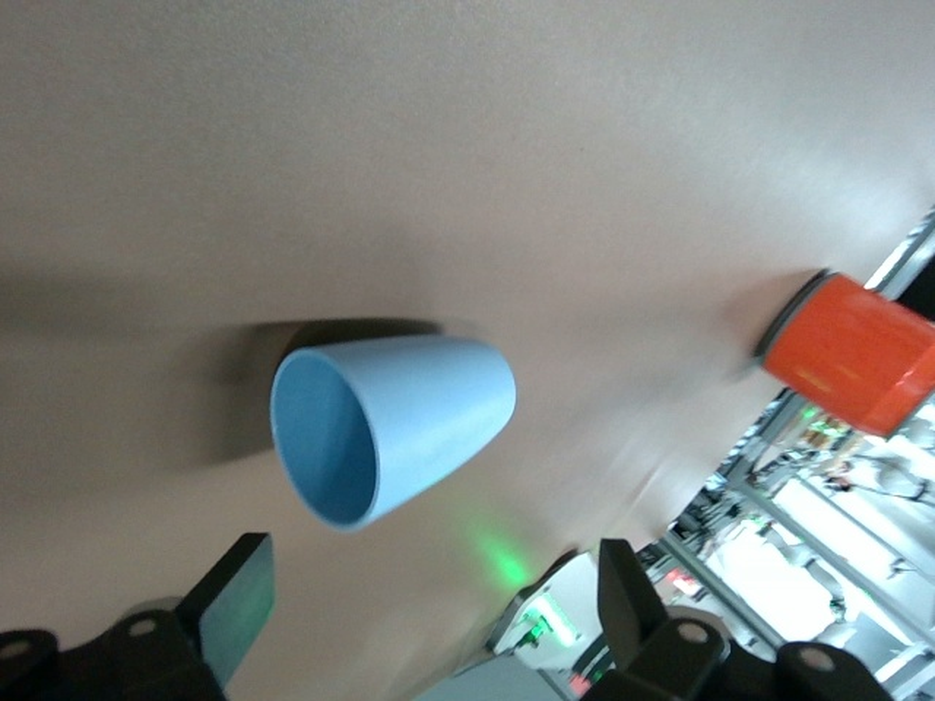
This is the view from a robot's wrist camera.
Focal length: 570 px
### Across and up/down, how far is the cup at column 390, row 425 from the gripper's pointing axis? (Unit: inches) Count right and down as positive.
(-0.8, -1.3)

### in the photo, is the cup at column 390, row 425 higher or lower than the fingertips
higher

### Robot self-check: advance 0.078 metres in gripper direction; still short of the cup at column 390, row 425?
nope

